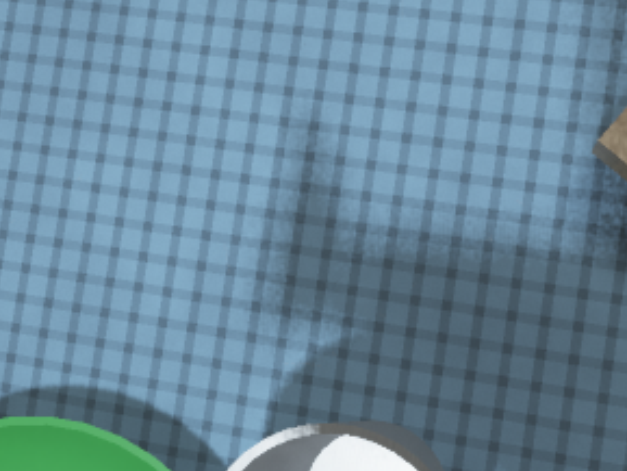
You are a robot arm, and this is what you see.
I'm wondering how far point 374,176 is from point 155,85.
A. 10 centimeters
B. 7 centimeters
-> A
Tell me how far into the scene point 155,85 sits, measured from the camera.
A. 95 centimeters
B. 45 centimeters
-> B
Need depth of point 374,176 from the camera.
A. 44 centimeters
B. 89 centimeters
C. 367 centimeters
D. 180 centimeters
-> A
Quick one: depth of point 207,459?
A. 28 centimeters
B. 45 centimeters
-> B
Distance between point 207,459 and point 172,5 please
A. 37 centimeters
B. 18 centimeters
-> B
What's the z-distance of point 222,107 from the camera?
A. 9 centimeters
B. 45 centimeters
C. 20 centimeters
D. 98 centimeters
-> B
